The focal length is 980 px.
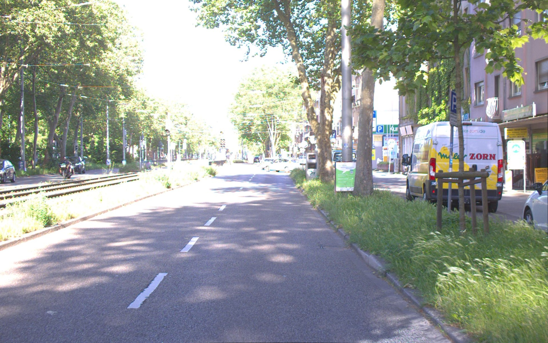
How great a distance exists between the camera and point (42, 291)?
1085 cm

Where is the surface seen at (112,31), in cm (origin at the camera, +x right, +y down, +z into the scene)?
(-1170, -994, 7183)

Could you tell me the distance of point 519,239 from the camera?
13240 mm

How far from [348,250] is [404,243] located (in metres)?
3.86

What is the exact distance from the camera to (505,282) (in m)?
8.31

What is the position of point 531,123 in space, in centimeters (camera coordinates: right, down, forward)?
(1242, -214, 4691)

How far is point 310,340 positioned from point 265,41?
137 ft

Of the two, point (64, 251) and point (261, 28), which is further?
point (261, 28)

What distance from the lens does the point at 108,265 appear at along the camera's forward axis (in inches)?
522

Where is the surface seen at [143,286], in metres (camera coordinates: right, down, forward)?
(-1.47, 1.34, 11.17)

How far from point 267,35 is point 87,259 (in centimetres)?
3233

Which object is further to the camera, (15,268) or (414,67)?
(414,67)

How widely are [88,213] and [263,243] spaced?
277 inches

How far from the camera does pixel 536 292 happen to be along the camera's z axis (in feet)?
28.4

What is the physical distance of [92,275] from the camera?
12.1 m

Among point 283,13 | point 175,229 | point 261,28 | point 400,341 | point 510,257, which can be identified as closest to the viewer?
point 400,341

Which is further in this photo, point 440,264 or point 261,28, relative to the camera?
point 261,28

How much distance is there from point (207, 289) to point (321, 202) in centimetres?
1983

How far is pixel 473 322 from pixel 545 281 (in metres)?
1.54

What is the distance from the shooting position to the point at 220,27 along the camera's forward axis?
4395 cm

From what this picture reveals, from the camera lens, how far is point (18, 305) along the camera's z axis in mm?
9704

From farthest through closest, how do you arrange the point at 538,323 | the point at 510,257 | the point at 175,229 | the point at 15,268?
the point at 175,229 > the point at 15,268 > the point at 510,257 > the point at 538,323

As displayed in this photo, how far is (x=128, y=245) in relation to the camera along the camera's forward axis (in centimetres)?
1642
